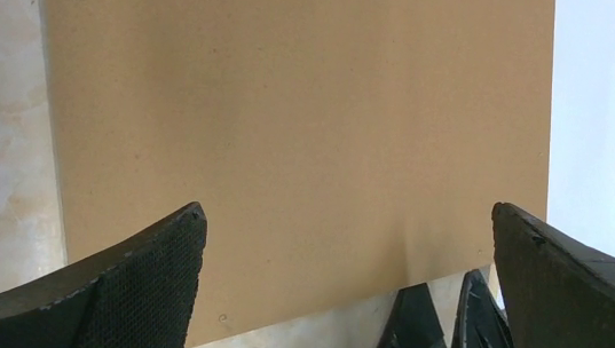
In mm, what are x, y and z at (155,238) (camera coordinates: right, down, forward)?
(-34, 15, 116)

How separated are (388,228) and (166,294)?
0.976ft

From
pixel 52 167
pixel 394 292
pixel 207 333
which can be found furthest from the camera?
pixel 394 292

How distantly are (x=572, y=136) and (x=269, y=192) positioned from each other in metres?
0.364

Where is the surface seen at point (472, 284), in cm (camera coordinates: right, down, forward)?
(11.8, 7.9, 34.7)

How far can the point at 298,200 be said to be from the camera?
352 millimetres

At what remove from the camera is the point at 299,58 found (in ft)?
1.096

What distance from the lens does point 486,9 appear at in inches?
16.41

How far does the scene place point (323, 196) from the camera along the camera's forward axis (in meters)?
0.362

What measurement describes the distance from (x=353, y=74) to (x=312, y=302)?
17.1cm

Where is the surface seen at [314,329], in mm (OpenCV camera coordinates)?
(6, 116, 377)

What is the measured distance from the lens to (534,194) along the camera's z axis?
49.1 centimetres

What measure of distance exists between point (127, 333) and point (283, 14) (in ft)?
0.858

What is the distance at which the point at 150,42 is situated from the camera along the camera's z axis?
28.5 centimetres

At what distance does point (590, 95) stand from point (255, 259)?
0.419 metres

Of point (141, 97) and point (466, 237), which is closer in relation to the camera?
point (141, 97)

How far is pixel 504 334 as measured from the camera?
0.344 metres

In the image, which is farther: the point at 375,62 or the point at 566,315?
the point at 375,62

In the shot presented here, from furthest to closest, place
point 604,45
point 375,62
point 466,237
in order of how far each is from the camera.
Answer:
point 604,45, point 466,237, point 375,62

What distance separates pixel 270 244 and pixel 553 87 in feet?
1.120

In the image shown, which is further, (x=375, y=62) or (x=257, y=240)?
(x=375, y=62)

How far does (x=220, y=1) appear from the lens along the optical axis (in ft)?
0.989

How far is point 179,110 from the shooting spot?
0.300 metres
